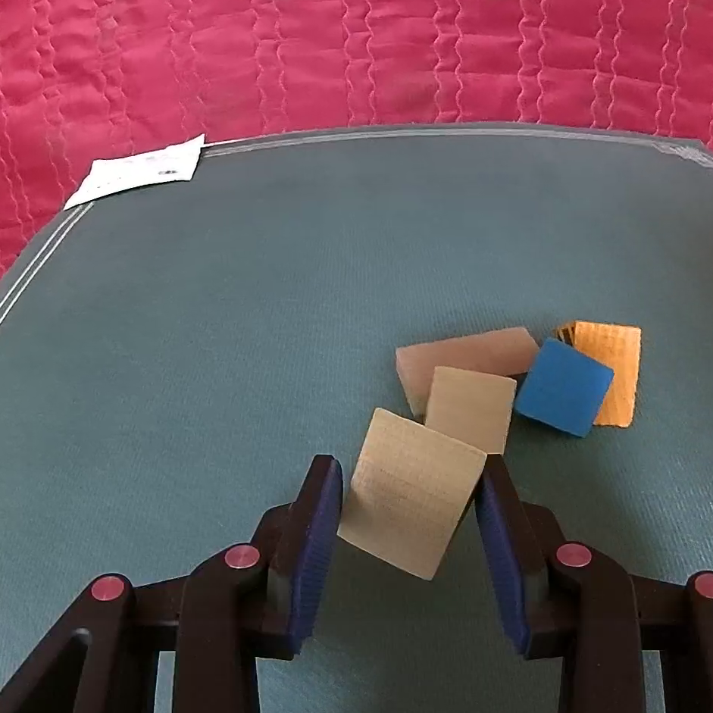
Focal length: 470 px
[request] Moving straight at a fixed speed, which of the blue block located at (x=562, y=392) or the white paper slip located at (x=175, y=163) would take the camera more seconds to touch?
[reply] the white paper slip
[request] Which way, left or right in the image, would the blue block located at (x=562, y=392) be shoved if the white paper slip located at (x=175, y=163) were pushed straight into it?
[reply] right
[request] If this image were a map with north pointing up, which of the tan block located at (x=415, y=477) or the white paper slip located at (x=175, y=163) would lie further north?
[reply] the white paper slip
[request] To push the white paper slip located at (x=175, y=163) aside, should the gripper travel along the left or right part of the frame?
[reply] left
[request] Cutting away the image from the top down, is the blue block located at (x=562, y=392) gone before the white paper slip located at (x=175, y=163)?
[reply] no
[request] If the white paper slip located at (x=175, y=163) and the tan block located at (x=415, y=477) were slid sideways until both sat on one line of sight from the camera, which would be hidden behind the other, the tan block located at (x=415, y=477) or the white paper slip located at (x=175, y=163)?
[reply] the white paper slip
